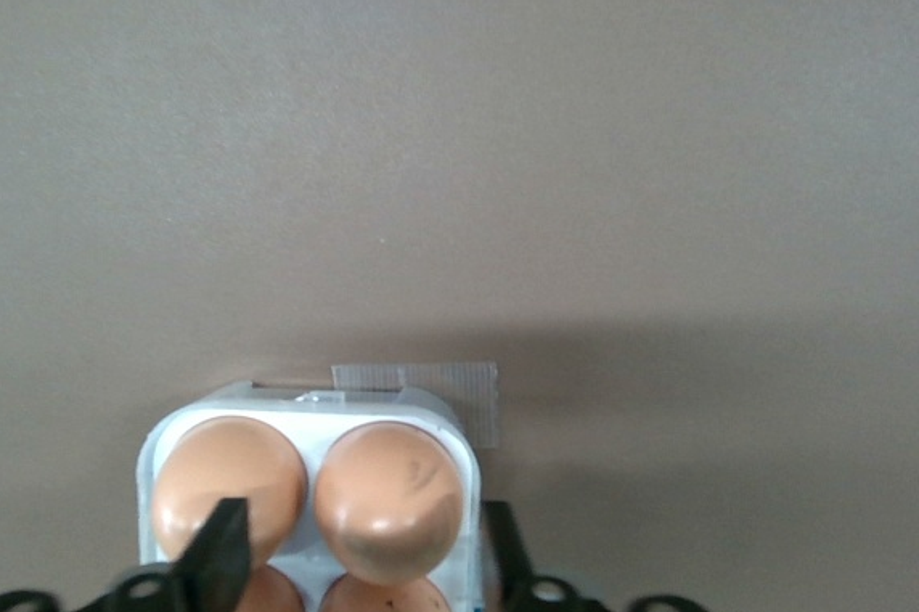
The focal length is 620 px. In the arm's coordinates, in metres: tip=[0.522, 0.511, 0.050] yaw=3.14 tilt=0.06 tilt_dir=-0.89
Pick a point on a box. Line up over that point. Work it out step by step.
Box: at (307, 420)
Where the gripper would land: (367, 530)
Gap right in the picture ~ -0.019 m
Gap up in the picture ~ 0.024 m
Picture right, in the arm's axes = (cos(yaw), sin(yaw)) = (cos(3.14), sin(3.14)) = (-1.000, 0.002)
Picture up, in the arm's axes = (-sin(yaw), cos(yaw)) = (-0.002, -1.000)
Move = gap right * picture right + gap up * picture up = -0.019 * (-1.000, 0.002) + 0.024 * (-0.002, -1.000) = (0.019, -0.024) m
Target = tip + move = (0.522, 0.511) + (0.019, -0.024) = (0.541, 0.487) m
Distance to move = sqrt(0.019**2 + (-0.024)**2) = 0.031 m
Lined up to begin with (within 0.02 m)? 0.031 >= 0.02, so no
